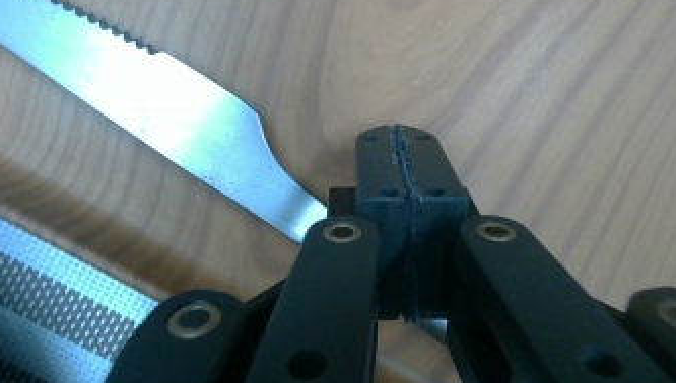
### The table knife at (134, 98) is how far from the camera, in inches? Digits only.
4

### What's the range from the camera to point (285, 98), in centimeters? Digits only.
11

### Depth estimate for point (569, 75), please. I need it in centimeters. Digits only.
11

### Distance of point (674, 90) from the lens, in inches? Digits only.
4

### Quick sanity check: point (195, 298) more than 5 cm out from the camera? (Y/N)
Y

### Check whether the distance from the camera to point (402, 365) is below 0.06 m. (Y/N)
N

